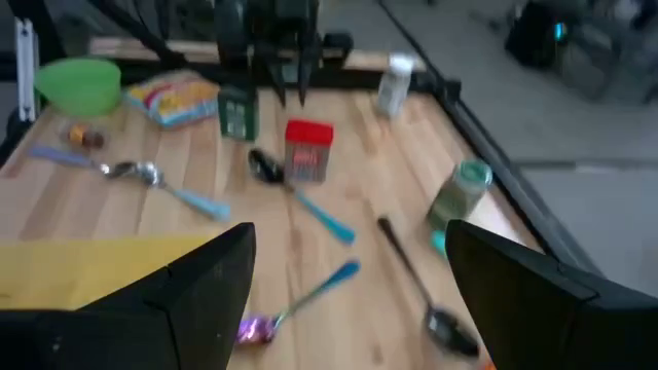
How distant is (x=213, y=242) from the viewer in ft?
0.296

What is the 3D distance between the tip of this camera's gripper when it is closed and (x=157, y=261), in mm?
311

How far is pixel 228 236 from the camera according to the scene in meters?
0.095

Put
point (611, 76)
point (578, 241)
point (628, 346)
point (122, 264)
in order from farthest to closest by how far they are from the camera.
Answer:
1. point (611, 76)
2. point (578, 241)
3. point (122, 264)
4. point (628, 346)

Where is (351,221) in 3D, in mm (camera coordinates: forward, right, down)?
(463, 32, 52)

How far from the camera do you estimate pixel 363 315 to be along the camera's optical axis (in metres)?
0.372

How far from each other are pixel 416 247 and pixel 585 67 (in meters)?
3.534

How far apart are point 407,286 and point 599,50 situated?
3536 mm

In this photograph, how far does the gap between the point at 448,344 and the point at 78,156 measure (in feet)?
1.754

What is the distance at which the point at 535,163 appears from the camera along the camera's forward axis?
2110 mm

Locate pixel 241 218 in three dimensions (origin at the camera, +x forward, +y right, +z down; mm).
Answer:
(440, -113, 46)

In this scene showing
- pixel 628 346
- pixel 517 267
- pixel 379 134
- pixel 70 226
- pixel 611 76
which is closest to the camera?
pixel 628 346

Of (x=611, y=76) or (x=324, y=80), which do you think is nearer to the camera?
(x=324, y=80)

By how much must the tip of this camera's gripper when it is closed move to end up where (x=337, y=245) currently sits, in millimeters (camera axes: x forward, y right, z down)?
(323, 3, 61)

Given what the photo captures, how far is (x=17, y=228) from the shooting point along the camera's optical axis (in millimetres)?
383

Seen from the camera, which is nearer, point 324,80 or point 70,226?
point 70,226

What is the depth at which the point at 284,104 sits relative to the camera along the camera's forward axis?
0.466 metres

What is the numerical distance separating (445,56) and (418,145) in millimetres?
2895

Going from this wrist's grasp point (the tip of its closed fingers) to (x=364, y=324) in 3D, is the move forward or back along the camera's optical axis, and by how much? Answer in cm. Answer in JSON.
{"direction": "forward", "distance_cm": 25.5}

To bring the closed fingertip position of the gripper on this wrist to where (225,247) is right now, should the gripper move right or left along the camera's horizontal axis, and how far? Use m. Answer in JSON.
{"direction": "left", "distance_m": 0.037}

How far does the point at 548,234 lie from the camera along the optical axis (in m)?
0.474

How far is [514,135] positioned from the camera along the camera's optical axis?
2.310m

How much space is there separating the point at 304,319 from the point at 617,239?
2077 millimetres

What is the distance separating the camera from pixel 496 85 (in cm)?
282.2

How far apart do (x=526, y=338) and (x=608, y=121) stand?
11.258ft

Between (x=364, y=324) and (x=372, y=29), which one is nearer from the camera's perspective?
(x=364, y=324)

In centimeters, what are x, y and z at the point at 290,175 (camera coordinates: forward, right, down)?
(49.4, -5.4, -1.2)
